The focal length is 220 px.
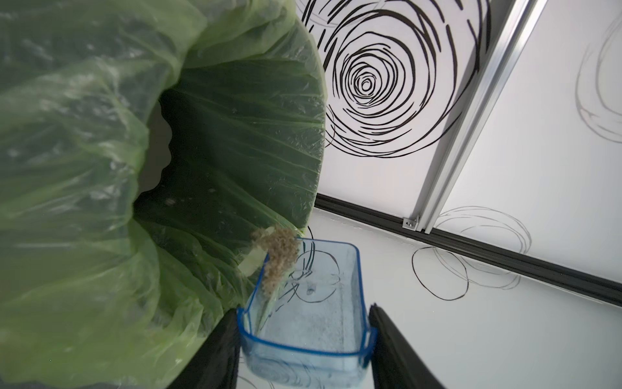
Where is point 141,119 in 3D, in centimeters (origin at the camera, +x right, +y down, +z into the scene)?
(-5.1, -2.2, 6.7)

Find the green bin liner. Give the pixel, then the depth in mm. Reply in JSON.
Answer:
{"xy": [84, 169], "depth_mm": 60}

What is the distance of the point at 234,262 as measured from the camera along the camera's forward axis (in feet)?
0.653

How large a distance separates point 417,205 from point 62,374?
566 mm

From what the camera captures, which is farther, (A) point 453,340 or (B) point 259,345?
(A) point 453,340

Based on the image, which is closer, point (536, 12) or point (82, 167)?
point (82, 167)

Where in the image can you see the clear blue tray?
(313, 303)

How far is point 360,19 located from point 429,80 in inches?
5.64

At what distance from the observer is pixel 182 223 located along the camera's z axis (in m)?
0.233

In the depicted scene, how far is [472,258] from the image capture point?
0.507m

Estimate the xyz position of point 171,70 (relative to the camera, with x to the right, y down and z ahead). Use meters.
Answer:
(-0.044, -0.038, 0.072)

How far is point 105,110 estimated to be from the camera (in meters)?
0.061

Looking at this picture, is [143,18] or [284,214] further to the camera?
[284,214]

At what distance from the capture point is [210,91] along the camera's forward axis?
0.748 feet

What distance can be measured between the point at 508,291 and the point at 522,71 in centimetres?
40.6

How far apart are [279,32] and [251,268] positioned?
17.1 centimetres

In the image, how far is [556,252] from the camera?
1.443 feet

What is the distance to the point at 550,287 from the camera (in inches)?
17.96

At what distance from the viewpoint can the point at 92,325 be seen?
0.076 meters
